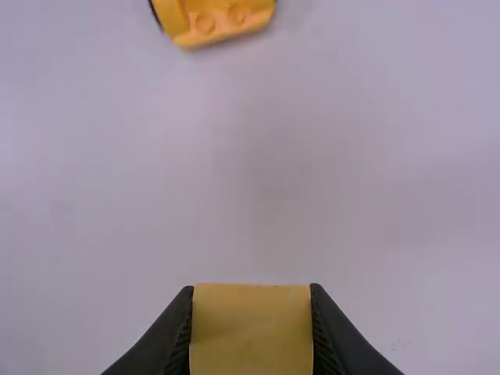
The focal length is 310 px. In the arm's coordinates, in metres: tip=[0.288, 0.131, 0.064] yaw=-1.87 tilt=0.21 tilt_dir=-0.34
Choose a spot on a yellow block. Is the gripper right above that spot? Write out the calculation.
Yellow block: at (251, 331)
Where the gripper would land: (253, 303)
Error right in the image ≈ 0.000 m
Error up in the image ≈ 0.003 m
Image right, in the arm's axes = (cos(yaw), sin(yaw)) = (cos(-1.87), sin(-1.87)) = (-0.295, -0.956)
Image up, in the arm's axes = (-sin(yaw), cos(yaw)) = (0.956, -0.295)
Move = error right × image right + error up × image up = 0.000 × (-0.295, -0.956) + 0.003 × (0.956, -0.295) = (0.003, -0.001) m
New position = tip + move = (0.288, 0.131) + (0.003, -0.001) = (0.291, 0.130) m
Length of the move = √(0.003² + (-0.001)²) = 0.003 m
Lined up (within 0.02 m)? 0.003 < 0.02, so yes
